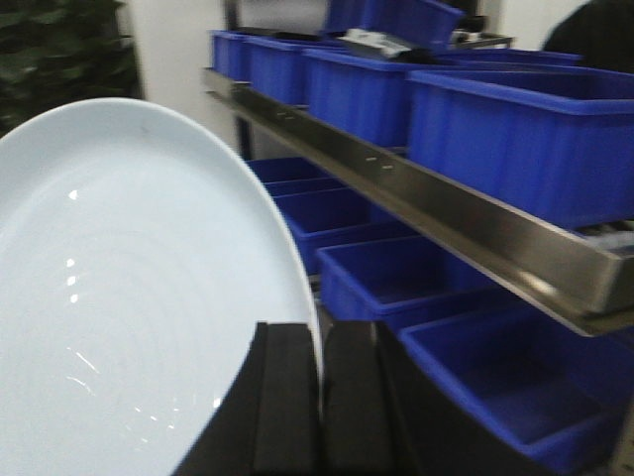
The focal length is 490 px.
How far is the plate at pixel x=120, y=298 from where the picture was taken, in millimeters?
194 millimetres
Is pixel x=578, y=310 or pixel x=50, y=410 the nearer one?
pixel x=50, y=410
camera to pixel x=489, y=354 distance pls
Use millimeters.
1250 millimetres
Where along the depth axis is pixel x=620, y=372, counting from the camera, in millimeters?
1112 millimetres
Estimate how far the plate at pixel x=120, y=298 lies from pixel x=227, y=356 in the physical scene. Use millimeters.
50 millimetres
